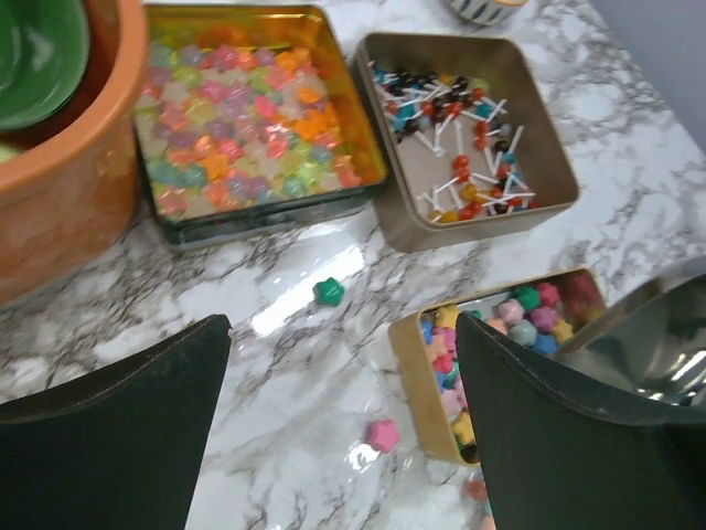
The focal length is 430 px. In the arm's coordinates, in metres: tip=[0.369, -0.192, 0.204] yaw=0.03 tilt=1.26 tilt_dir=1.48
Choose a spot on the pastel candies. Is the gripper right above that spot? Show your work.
Pastel candies: at (248, 127)
Going straight down, the gripper lands at: (260, 382)
Offset right in the image ≈ -0.029 m
Offset up in the image ≈ 0.199 m
Image right, in the arm's axes = (cos(yaw), sin(yaw)) = (cos(0.03), sin(0.03)) = (1.000, 0.030)
Image up, in the arm's axes = (-sin(yaw), cos(yaw)) = (-0.030, 1.000)
Move = offset right * image right + offset up * image up = -0.029 * (1.000, 0.030) + 0.199 * (-0.030, 1.000) = (-0.035, 0.198) m
New position = tip + move = (0.369, -0.192) + (-0.035, 0.198) = (0.334, 0.006) m
Distance to move = sqrt((-0.035)^2 + 0.198^2) = 0.201 m
Lined up (within 0.02 m)? 0.201 >= 0.02, so no
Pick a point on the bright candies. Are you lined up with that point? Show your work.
Bright candies: at (519, 315)
Going straight down, the gripper lands at: (260, 382)
Offset right in the image ≈ 0.220 m
Offset up in the image ≈ 0.063 m
Image right, in the arm's axes = (cos(yaw), sin(yaw)) = (cos(0.03), sin(0.03)) = (1.000, 0.030)
Image up, in the arm's axes = (-sin(yaw), cos(yaw)) = (-0.030, 1.000)
Move = offset right * image right + offset up * image up = 0.220 * (1.000, 0.030) + 0.063 * (-0.030, 1.000) = (0.218, 0.070) m
New position = tip + move = (0.369, -0.192) + (0.218, 0.070) = (0.587, -0.122) m
Distance to move = sqrt(0.218^2 + 0.070^2) = 0.229 m
Lined up (within 0.02 m)? 0.229 >= 0.02, so no
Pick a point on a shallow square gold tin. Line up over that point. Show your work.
Shallow square gold tin: at (370, 149)
Going straight down, the gripper lands at: (260, 382)
Offset right in the image ≈ 0.066 m
Offset up in the image ≈ 0.181 m
Image right, in the arm's axes = (cos(yaw), sin(yaw)) = (cos(0.03), sin(0.03)) = (1.000, 0.030)
Image up, in the arm's axes = (-sin(yaw), cos(yaw)) = (-0.030, 1.000)
Move = offset right * image right + offset up * image up = 0.066 * (1.000, 0.030) + 0.181 * (-0.030, 1.000) = (0.061, 0.183) m
New position = tip + move = (0.369, -0.192) + (0.061, 0.183) = (0.430, -0.009) m
Distance to move = sqrt(0.061^2 + 0.183^2) = 0.193 m
Already lined up (within 0.02 m)? 0.193 >= 0.02, so no
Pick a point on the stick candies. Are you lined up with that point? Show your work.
Stick candies: at (458, 149)
Going straight down, the gripper lands at: (260, 382)
Offset right in the image ≈ 0.177 m
Offset up in the image ≈ 0.234 m
Image right, in the arm's axes = (cos(yaw), sin(yaw)) = (cos(0.03), sin(0.03)) = (1.000, 0.030)
Image up, in the arm's axes = (-sin(yaw), cos(yaw)) = (-0.030, 1.000)
Move = offset right * image right + offset up * image up = 0.177 * (1.000, 0.030) + 0.234 * (-0.030, 1.000) = (0.170, 0.239) m
New position = tip + move = (0.369, -0.192) + (0.170, 0.239) = (0.539, 0.047) m
Distance to move = sqrt(0.170^2 + 0.239^2) = 0.293 m
Lined up (within 0.02 m)? 0.293 >= 0.02, so no
